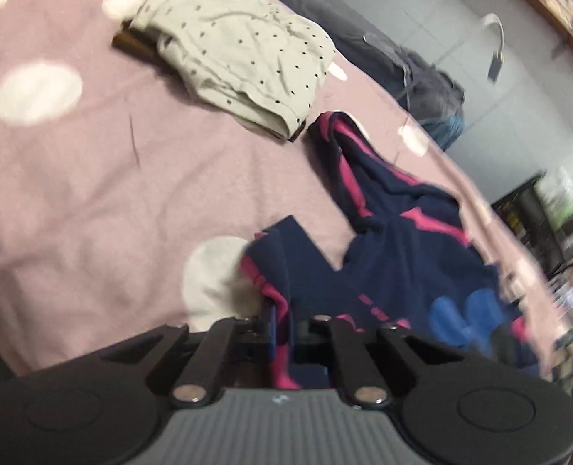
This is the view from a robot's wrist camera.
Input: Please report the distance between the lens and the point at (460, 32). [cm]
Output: That's 116.5 centimeters.
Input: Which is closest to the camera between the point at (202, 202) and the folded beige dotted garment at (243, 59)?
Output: It's the point at (202, 202).
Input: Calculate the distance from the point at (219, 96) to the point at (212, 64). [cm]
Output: They're about 3.3 centimeters apart.
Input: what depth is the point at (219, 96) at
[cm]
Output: Depth: 24.2 centimeters.
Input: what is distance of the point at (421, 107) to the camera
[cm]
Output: 88.5 centimeters or so.
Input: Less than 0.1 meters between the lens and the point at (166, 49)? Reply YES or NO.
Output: NO.
